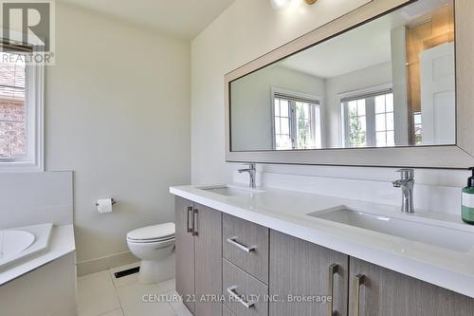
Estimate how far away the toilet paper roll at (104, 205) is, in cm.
224.8
